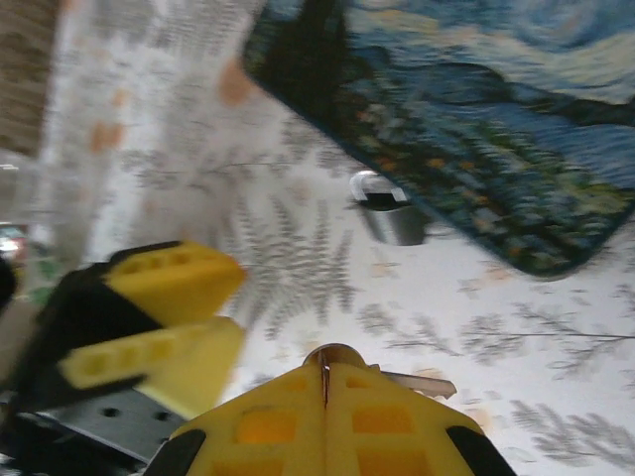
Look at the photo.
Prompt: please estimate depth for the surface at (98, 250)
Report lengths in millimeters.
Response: 404 millimeters from the camera.

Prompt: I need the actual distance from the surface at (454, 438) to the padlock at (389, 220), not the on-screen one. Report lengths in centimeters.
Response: My estimate is 13.9 centimeters.

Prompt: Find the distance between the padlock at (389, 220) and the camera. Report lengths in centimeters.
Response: Depth: 19.3 centimeters.

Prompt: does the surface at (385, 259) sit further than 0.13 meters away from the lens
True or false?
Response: True.

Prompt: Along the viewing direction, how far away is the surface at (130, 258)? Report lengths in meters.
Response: Looks like 0.194 meters.

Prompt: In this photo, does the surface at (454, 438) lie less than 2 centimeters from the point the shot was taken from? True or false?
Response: False.

